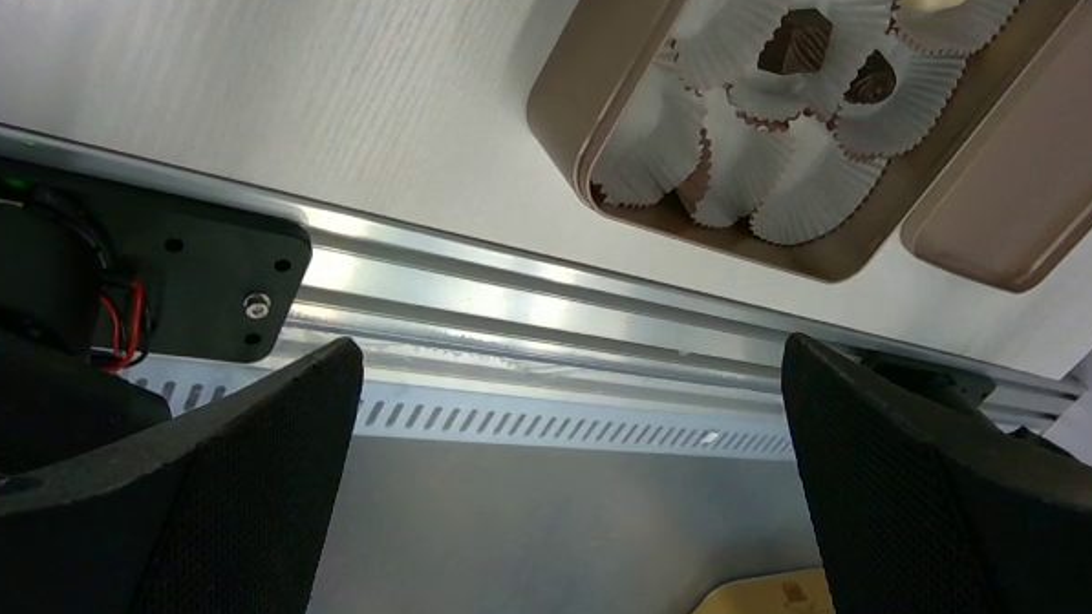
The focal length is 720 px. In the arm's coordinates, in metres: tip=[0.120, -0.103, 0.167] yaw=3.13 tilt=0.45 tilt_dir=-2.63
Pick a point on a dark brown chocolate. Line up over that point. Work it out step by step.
Dark brown chocolate: pixel (794, 52)
Going straight down, the gripper lands at: (400, 51)
Error right in the image ≈ 0.168 m
Error up in the image ≈ -0.021 m
Image right, in the arm's axes = (cos(yaw), sin(yaw)) = (cos(3.13), sin(3.13)) = (-1.000, 0.012)
Image up, in the arm's axes = (-sin(yaw), cos(yaw)) = (-0.012, -1.000)
Move = error right · image right + error up · image up = 0.168 · (-1.000, 0.012) + (-0.021) · (-0.012, -1.000) = (-0.168, 0.023) m
Target = tip + move = (0.120, -0.103) + (-0.168, 0.023) = (-0.048, -0.080) m
Distance to move = √((-0.168)² + 0.023²) = 0.170 m
Already lined up (within 0.02 m)? 0.170 ≥ 0.02, so no
